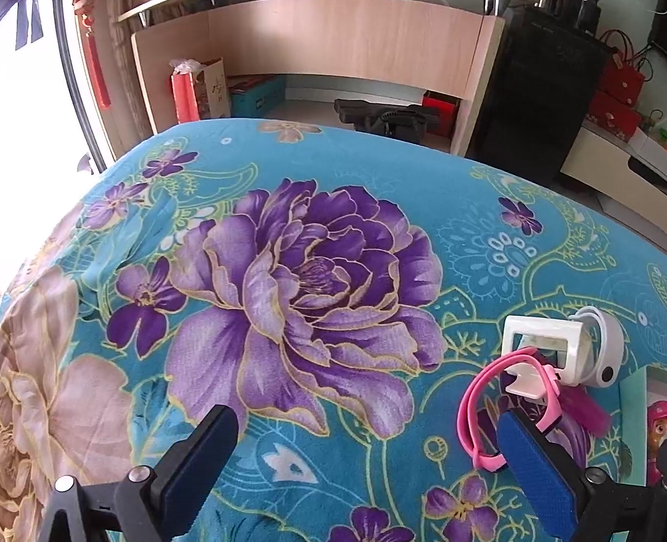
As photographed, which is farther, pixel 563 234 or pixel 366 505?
pixel 563 234

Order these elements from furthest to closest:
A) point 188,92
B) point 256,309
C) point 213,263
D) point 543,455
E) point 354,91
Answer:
point 354,91 → point 188,92 → point 213,263 → point 256,309 → point 543,455

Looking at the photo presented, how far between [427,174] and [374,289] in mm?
147

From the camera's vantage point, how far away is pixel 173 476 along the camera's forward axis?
62mm

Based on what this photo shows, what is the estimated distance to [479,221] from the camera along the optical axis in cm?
24.0

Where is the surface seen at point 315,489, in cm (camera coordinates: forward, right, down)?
(12.4, -1.1, 10.4)

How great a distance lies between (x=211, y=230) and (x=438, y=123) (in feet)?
3.615

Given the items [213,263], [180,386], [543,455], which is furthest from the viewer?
[213,263]

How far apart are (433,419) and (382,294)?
3.35 inches

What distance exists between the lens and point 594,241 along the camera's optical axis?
23.3 centimetres

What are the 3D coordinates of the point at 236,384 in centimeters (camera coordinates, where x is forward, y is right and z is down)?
(16.0, -5.5, 6.1)

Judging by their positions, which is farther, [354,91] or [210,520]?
[354,91]

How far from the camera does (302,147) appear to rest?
0.314 metres

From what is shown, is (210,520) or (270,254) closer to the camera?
(210,520)

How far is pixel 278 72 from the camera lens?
4.093 feet

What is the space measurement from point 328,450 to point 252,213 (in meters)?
0.185

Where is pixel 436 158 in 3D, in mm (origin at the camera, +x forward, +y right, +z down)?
(302, 104, -121)

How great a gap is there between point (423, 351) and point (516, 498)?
0.347 ft

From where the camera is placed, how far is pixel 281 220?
241 millimetres

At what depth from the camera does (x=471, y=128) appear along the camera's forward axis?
2.535ft

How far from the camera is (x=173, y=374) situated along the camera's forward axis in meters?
0.162

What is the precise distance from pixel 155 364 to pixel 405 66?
1328 mm

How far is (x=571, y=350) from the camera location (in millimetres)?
124
